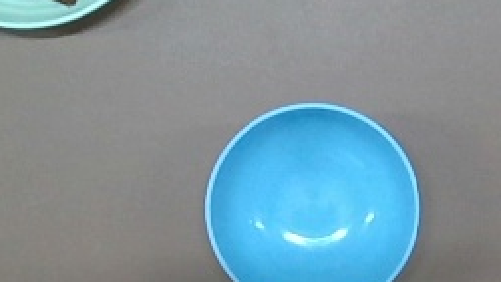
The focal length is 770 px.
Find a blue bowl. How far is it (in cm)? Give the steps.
Position in the image: (311, 201)
Edges: (205, 209), (418, 209)
Apparent span = 418 − 205 = 213 px
Real span ≈ 13.5 cm
Depth = focal length × real span ÷ apparent span = 770 × 13.5 ÷ 213 = 48.8 cm
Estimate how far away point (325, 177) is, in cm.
51.8
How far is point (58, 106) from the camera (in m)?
0.525
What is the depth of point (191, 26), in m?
0.516
